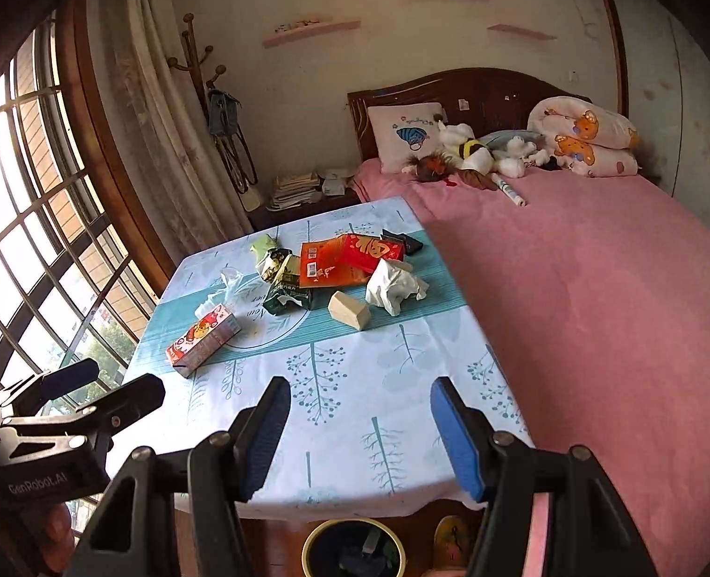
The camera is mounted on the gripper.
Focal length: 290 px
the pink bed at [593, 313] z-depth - 47 centimeters
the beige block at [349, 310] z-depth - 38 centimeters
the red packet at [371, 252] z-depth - 46 centimeters
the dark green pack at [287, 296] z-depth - 45 centimeters
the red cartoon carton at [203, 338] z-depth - 41 centimeters
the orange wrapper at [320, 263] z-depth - 48 centimeters
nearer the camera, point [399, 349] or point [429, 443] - Point [429, 443]
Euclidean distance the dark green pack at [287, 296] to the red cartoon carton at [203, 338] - 16 centimeters
